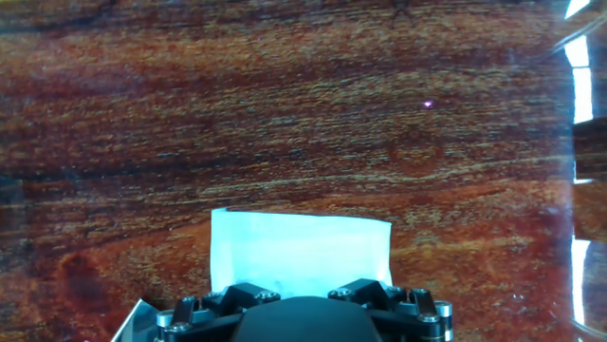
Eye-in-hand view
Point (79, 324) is 0.0 cm above the table.
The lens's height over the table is 36.6 cm.
